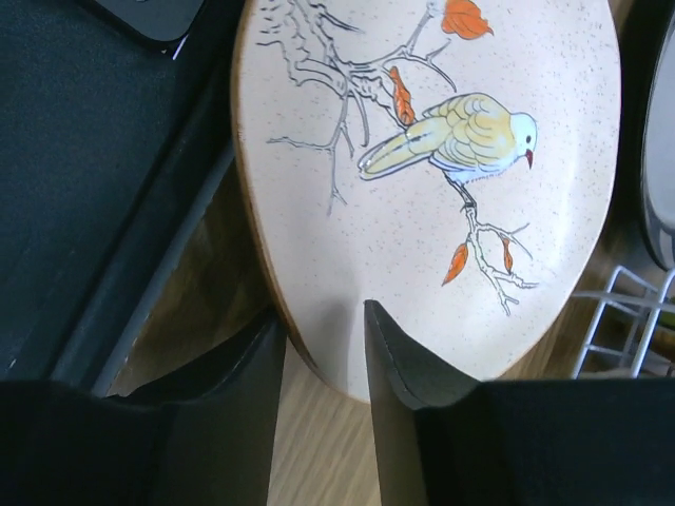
Input: Could you estimate how far the spot at <129, 189> is from the camera?
A. 11.9 centimeters
B. 18.2 centimeters
C. 28.0 centimeters
Output: A.
Input: quick check: the spot at <135, 241> or the spot at <458, 80> closer to cam?
A. the spot at <458, 80>
B. the spot at <135, 241>
Output: B.
Input: How far away does the spot at <94, 306> sit from the point where this was shot?
A. 12.1 centimeters
B. 20.8 centimeters
Output: A.
Input: distance from camera to the spot at <124, 333>?
A. 26.2 centimeters
B. 12.7 centimeters
C. 53.9 centimeters
Output: B.
Input: Work out how far the spot at <124, 333> is from the spot at <458, 80>.
A. 4.3 centimeters
B. 15.1 centimeters
C. 28.2 centimeters
D. 8.0 centimeters
Output: B.
Input: For this image, determine the depth of the spot at <573, 192>.
A. 9.8 centimeters
B. 20.7 centimeters
Output: B.
Input: How far into the scene is the spot at <548, 366>, counting from the camera?
A. 27.1 centimeters
B. 6.6 centimeters
C. 55.2 centimeters
D. 13.4 centimeters
Output: A.
